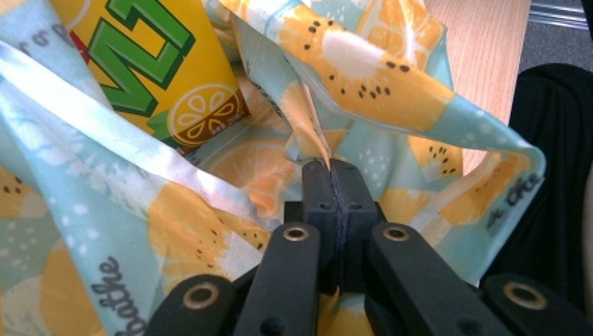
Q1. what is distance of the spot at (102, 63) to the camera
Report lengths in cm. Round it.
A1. 10 centimetres.

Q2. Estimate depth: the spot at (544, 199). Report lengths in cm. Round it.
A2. 21 centimetres.

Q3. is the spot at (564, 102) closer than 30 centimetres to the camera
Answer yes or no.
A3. Yes.

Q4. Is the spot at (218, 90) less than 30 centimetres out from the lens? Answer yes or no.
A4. Yes.

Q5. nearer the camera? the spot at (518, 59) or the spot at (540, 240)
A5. The spot at (518, 59).

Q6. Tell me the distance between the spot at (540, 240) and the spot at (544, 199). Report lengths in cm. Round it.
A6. 3 centimetres.

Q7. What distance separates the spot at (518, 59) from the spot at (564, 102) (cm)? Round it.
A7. 10 centimetres.

